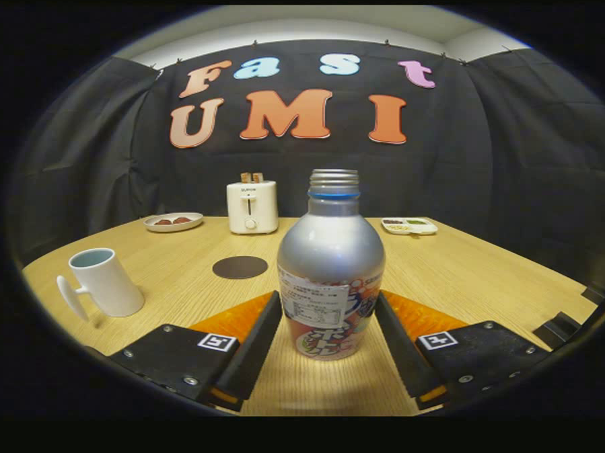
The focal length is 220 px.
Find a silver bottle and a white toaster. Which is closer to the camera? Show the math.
Silver bottle: pixel (330, 257), depth ≈ 11.0 cm
White toaster: pixel (252, 206), depth ≈ 55.8 cm
Depths: 11.0 < 55.8
Closer to the camera: silver bottle
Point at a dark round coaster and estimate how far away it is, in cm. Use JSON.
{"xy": [240, 267], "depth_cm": 34.8}
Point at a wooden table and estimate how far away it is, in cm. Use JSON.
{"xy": [490, 271], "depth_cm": 29.5}
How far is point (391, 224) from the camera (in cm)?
61.8
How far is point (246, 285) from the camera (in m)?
0.28
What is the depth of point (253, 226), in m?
0.55
